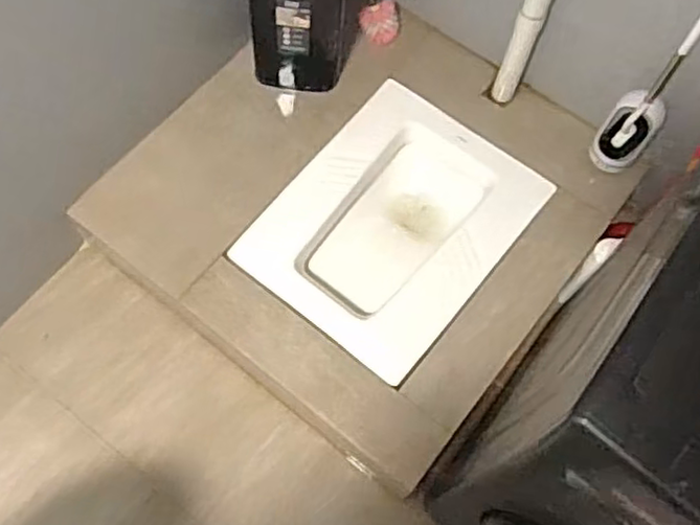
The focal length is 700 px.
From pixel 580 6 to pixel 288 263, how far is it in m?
0.787

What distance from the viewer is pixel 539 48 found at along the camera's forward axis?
1548 mm

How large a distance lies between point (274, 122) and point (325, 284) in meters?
0.424

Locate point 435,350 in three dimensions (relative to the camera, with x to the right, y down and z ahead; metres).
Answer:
(0.168, 0.174, 1.382)

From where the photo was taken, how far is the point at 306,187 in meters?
1.524

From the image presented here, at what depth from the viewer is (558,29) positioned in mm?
1492

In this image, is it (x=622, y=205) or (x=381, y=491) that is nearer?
(x=381, y=491)

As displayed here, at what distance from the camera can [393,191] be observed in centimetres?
176.3

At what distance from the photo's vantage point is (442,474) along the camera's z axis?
1.367m

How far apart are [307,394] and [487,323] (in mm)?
381

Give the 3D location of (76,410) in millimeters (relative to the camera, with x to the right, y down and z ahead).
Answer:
(-562, 305, 1430)

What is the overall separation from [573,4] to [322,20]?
1.761 feet

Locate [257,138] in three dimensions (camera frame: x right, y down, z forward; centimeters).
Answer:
(-21.5, -28.9, 163.1)

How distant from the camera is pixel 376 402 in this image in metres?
1.341

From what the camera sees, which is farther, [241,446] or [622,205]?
[622,205]

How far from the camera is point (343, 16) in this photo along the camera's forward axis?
159.2 centimetres

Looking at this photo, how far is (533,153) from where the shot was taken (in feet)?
5.629

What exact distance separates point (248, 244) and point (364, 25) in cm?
60.2

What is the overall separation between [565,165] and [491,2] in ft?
1.350

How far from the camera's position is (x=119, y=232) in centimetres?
149.6

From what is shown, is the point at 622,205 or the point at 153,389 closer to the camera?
the point at 153,389
